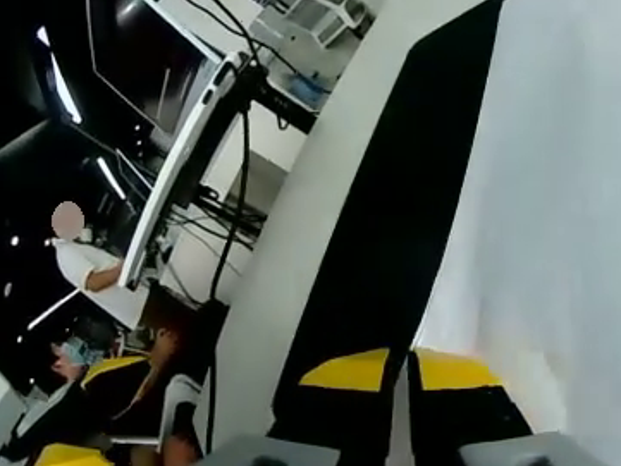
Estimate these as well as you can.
Let me know the depth of the surface at (618, 300). [inches]
Answer: It's about 2.7 inches away.
At what distance from the camera does the surface at (281, 446) appear? [inches]
Answer: Estimated at 2.4 inches.
the surface at (381, 76) or the surface at (188, 71) nearer to camera
Answer: The surface at (381, 76) is the nearer one.
camera to the surface at (522, 435) distance pls
[inches]
Answer: Around 2.2 inches.
Could you estimate how far the surface at (513, 315) is from the camera? [inches]
Answer: 3.9 inches.
Estimate, in the real 3D scene, the distance from the surface at (188, 71) to the surface at (281, 446). [inches]
Answer: Around 16.6 inches.
Let me know the depth of the surface at (518, 141). [inches]
Answer: 5.1 inches, roughly.
